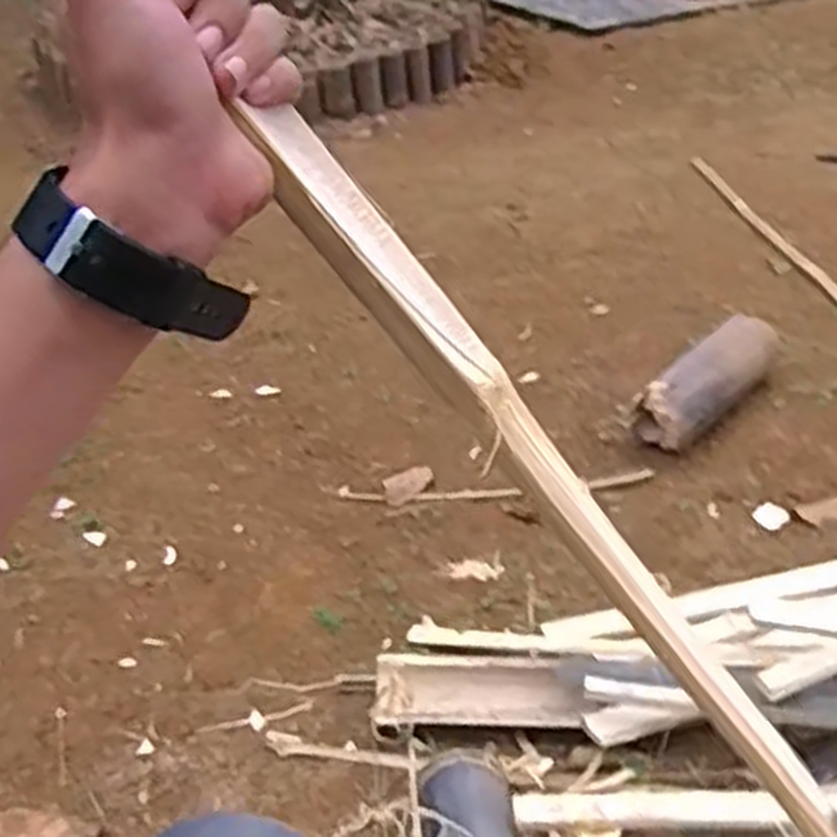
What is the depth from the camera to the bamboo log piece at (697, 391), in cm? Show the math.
Edge pixels: (639, 440), (769, 324)
True size parallel to the image plane ≈ 27.5 cm
Size in pixels = √((769 − 639)² + (440 − 324)²) = 174 px
Focal length ≈ 1030 px
Depth = focal length × true size ÷ size in pixels = 1030 × 27.5 ÷ 174 = 162.8 cm
